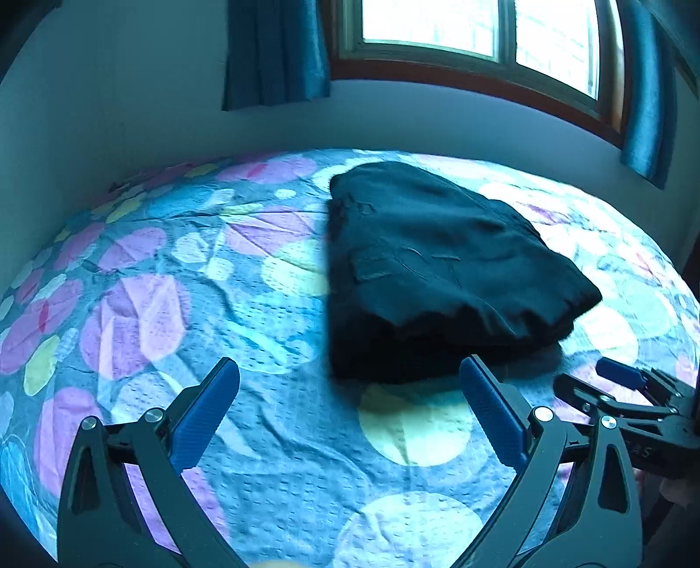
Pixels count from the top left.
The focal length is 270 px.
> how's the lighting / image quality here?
blue-tinted, dim room, window blown out
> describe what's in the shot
A gripper with blue-padded fingers is over a bed with a colourful spotted cover and a folded black garment on it, with a second gripper at the right and a curtained window behind.
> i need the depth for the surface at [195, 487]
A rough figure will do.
The surface at [195, 487] lies at roughly 5 inches from the camera.
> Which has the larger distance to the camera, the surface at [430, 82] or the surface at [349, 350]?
Of the surface at [430, 82] and the surface at [349, 350], the more remote from the camera is the surface at [430, 82].
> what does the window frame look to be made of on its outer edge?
brown wood, by the look of it
